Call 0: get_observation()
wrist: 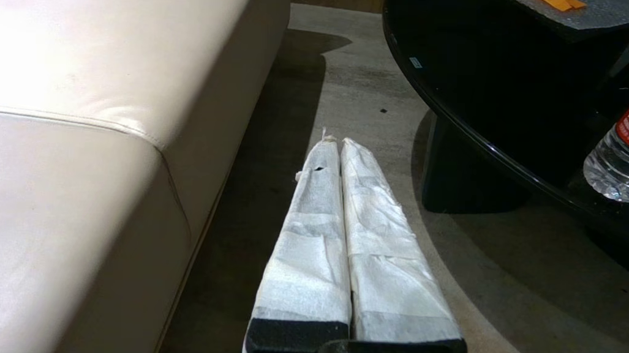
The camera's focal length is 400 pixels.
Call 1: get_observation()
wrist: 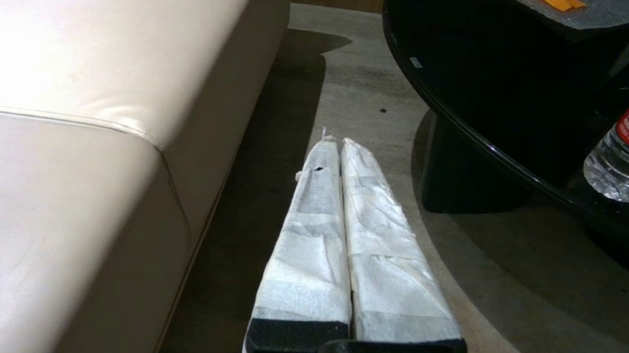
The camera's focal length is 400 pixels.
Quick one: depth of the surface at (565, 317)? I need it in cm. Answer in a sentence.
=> It's about 77.7 centimeters away.
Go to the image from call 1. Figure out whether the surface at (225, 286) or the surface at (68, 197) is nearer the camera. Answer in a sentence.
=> Pretty sure it's the surface at (68, 197).
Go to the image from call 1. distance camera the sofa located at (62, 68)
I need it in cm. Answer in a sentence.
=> I'd estimate 50.6 centimeters.
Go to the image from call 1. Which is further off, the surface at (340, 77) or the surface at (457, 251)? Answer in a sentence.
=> The surface at (340, 77) is the farther one.
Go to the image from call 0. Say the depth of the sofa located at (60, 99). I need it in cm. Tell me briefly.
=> Maybe 46.8 centimeters.
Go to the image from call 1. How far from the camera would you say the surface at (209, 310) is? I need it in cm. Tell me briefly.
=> 74.0 centimeters from the camera.
